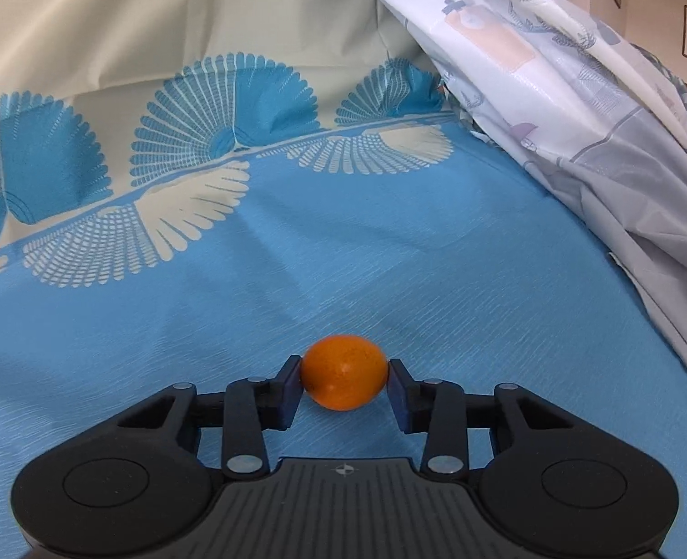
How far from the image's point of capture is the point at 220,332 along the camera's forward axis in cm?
18.8

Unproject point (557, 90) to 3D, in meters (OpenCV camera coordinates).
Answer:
(0.244, -0.217, 0.290)

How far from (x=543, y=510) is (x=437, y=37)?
0.445 metres

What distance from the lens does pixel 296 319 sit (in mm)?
198

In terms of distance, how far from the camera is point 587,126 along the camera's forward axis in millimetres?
282

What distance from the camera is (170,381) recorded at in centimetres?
16.0

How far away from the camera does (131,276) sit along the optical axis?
220 mm

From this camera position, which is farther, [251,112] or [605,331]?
[251,112]

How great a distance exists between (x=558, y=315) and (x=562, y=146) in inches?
9.51

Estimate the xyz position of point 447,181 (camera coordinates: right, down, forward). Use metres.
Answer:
(0.107, -0.102, 0.332)

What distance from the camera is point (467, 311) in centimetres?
20.1

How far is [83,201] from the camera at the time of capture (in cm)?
28.7

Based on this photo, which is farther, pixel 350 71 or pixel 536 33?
pixel 350 71

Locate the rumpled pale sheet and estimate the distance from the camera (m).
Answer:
(600, 117), 0.275 m

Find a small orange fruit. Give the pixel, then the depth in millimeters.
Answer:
(344, 372), 123 millimeters

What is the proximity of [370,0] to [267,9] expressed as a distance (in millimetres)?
178

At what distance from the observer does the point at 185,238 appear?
252mm

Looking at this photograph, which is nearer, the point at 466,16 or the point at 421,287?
the point at 421,287

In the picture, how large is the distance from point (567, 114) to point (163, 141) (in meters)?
0.464
